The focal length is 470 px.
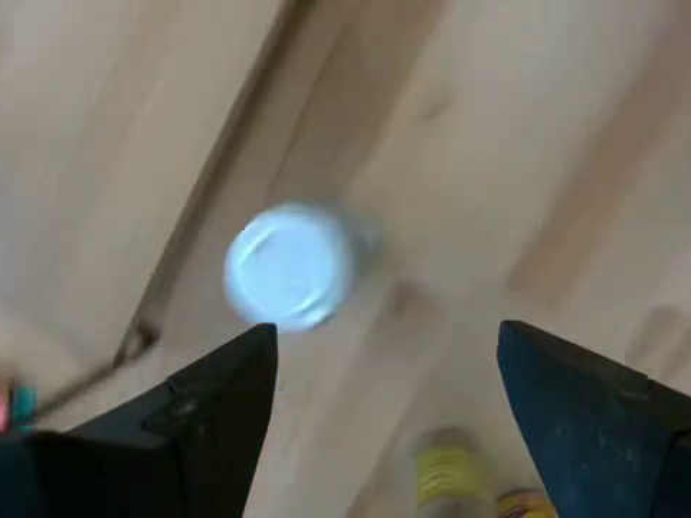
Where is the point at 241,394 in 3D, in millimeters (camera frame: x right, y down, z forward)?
(-18, 23, 79)

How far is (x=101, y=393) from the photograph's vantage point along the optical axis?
30.9 centimetres

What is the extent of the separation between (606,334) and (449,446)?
0.354ft

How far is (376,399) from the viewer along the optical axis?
0.928ft

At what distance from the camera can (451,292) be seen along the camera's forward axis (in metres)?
0.268

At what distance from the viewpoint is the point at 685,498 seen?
2.17 inches

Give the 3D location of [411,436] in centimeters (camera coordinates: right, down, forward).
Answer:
(4.0, 10.8, 28.3)

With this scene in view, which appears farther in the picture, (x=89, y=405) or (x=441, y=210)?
(x=89, y=405)

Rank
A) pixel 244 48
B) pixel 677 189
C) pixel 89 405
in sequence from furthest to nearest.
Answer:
pixel 89 405 > pixel 677 189 > pixel 244 48

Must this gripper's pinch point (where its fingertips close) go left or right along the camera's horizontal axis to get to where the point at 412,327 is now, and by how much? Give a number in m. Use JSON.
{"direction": "right", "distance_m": 0.030}

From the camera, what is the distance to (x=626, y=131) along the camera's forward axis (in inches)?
9.59

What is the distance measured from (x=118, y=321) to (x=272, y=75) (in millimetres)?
162

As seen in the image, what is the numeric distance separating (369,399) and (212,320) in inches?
4.29

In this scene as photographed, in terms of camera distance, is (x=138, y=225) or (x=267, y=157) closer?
(x=138, y=225)

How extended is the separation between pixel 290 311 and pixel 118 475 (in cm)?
12.5

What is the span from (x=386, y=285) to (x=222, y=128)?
124 millimetres

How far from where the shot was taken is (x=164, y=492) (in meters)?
0.055

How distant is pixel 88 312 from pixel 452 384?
21.0cm

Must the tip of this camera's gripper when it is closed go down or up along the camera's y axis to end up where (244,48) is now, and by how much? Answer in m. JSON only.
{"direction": "up", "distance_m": 0.120}

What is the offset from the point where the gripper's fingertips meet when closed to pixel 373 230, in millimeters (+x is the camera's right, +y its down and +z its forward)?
(7, -36, 160)

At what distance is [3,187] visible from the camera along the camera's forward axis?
0.815 ft

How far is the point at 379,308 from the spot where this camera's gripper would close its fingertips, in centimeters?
16.6

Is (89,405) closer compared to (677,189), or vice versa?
(677,189)

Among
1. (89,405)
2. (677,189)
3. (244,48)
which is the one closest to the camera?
(244,48)

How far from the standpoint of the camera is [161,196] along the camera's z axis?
0.237 m

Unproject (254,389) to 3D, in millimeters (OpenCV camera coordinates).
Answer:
(-17, 24, 87)

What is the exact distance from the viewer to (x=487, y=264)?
263 millimetres
